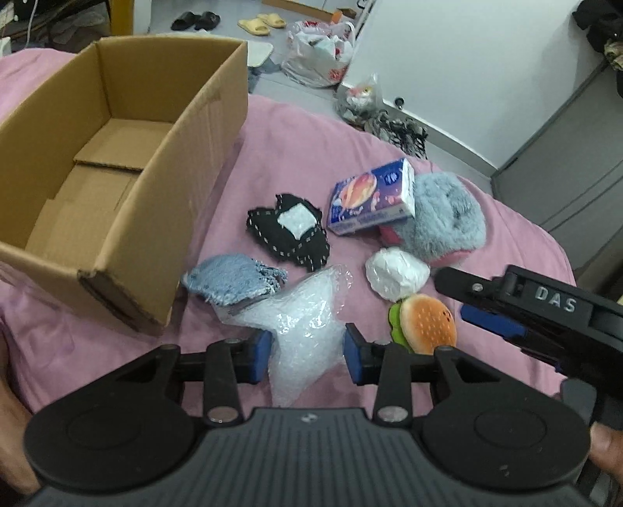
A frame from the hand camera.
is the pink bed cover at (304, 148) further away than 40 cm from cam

No.

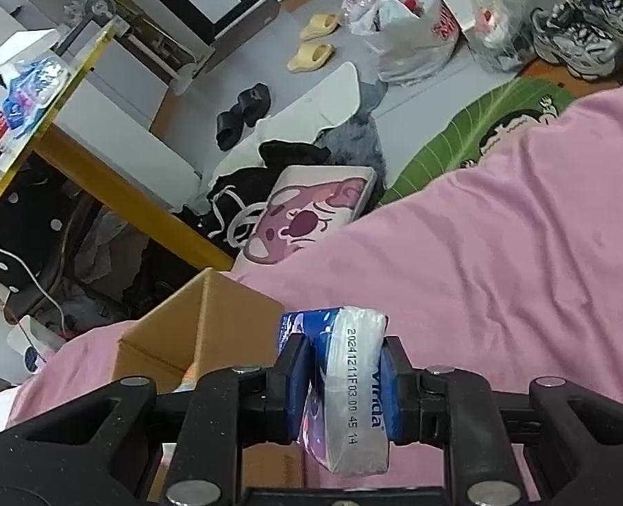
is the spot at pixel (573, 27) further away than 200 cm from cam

No.

